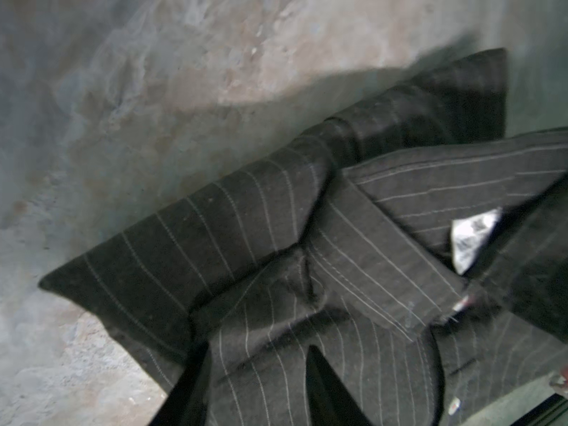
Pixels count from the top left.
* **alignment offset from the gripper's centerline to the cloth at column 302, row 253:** 2.3 centimeters to the right; 2.1 centimeters up
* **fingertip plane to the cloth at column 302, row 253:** 3.5 centimeters
